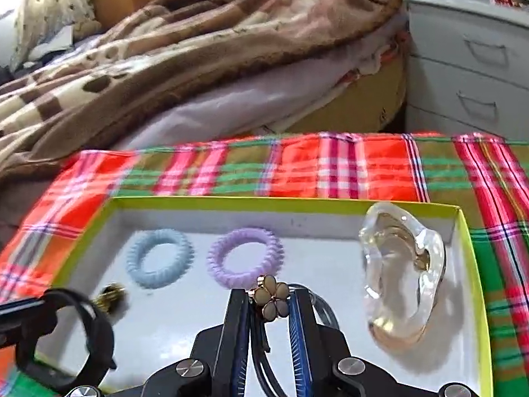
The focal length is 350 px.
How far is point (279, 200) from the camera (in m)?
0.241
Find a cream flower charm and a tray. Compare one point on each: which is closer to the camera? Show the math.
Cream flower charm: at (269, 294), depth ~ 12.7 cm
Tray: at (157, 329), depth ~ 21.2 cm
Compare the depths: 12.7 < 21.2
Closer: cream flower charm
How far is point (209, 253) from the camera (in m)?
0.247
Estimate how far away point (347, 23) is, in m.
0.661
